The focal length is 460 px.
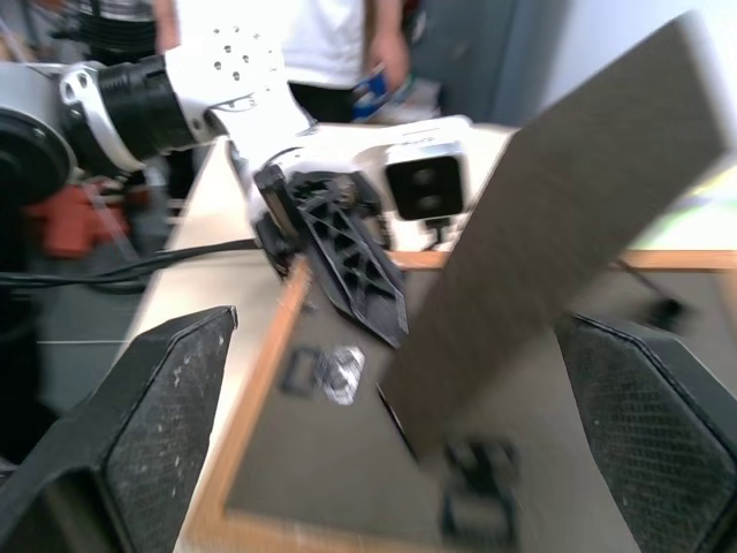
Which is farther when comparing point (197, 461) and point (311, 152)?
point (311, 152)

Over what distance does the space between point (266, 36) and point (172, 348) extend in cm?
24.6

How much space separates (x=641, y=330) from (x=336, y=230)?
149mm

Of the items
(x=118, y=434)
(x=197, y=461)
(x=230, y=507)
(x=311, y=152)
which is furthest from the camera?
(x=311, y=152)

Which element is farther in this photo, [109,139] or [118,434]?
[109,139]

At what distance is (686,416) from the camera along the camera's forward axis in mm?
62

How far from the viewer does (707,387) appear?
6.3 cm

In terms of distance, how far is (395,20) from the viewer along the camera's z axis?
100.7cm

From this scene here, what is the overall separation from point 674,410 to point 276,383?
14.6cm

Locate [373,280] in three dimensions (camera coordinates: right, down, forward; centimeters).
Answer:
(0.5, 0.2, 20.2)

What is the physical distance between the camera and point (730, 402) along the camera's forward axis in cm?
6.1

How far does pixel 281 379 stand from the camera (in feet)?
0.610

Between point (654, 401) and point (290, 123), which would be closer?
point (654, 401)

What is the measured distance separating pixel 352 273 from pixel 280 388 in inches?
2.27

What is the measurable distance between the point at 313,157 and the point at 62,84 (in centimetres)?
15.7

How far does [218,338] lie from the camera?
92 mm

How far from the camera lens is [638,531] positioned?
73 millimetres

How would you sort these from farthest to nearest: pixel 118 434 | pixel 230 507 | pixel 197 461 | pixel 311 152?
pixel 311 152, pixel 230 507, pixel 197 461, pixel 118 434

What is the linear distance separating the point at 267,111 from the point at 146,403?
9.22 inches

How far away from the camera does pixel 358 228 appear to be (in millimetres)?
214

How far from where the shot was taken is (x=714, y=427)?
5.9 centimetres

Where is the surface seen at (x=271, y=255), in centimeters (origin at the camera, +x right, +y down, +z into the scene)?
(-4.7, -1.1, 23.6)

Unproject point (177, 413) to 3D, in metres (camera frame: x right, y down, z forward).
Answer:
(-0.029, 0.022, 0.071)
